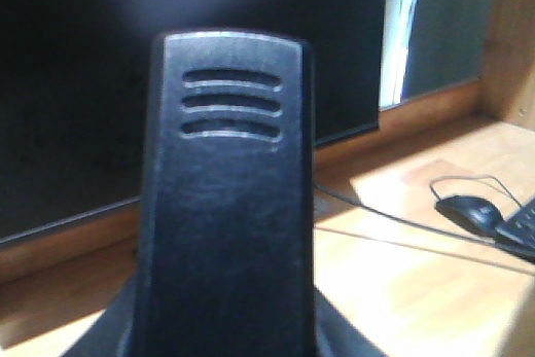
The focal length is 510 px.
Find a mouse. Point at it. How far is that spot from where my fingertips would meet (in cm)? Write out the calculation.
Where the fingertips would meet: pixel (220, 307), depth ≈ 12.0 cm
Mouse: pixel (470, 214), depth ≈ 78.1 cm
Forward = object depth - fingertip depth = 78.1 - 12.0 = 66.1 cm
Right of the fingertips ≈ 38.3 cm
Down from the fingertips ≈ 2.2 cm
Total distance = √(forward² + right² + down²) = √(66.1² + 38.3² + 2.2²) = 76.4 cm
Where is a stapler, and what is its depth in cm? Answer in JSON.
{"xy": [225, 243], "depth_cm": 9.4}
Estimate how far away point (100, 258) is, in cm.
75.3
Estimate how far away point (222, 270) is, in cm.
9.2
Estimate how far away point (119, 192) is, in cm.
56.1
